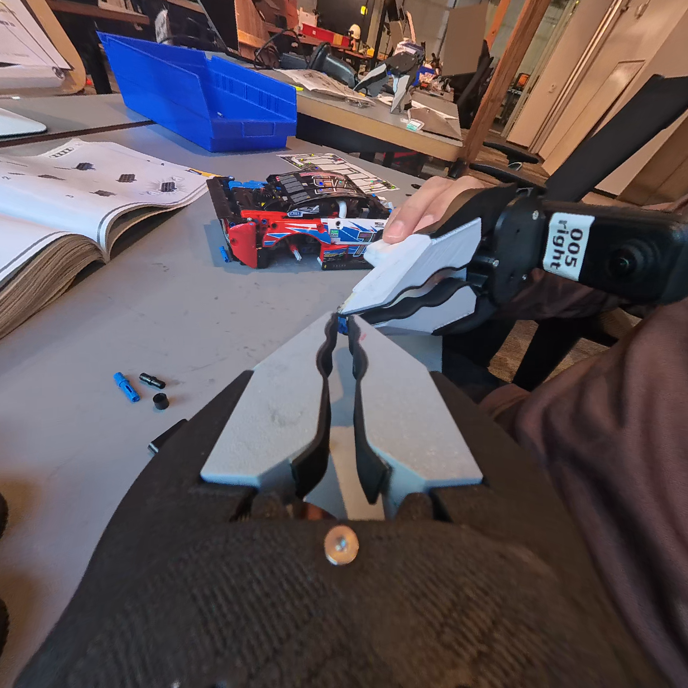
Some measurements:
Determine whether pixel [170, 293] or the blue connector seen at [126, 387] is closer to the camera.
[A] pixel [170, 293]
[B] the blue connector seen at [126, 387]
B
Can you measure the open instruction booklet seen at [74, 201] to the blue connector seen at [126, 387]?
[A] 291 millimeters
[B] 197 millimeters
B
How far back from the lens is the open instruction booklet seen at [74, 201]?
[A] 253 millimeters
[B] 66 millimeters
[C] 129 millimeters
A
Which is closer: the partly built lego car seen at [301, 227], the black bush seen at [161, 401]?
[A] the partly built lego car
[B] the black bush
B
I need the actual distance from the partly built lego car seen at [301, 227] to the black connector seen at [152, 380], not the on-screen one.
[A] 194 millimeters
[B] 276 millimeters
A
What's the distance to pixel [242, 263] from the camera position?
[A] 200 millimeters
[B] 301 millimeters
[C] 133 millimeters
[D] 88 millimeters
B
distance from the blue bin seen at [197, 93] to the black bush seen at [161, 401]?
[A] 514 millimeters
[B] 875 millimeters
A
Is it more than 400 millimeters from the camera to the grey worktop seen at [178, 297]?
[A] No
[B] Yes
A
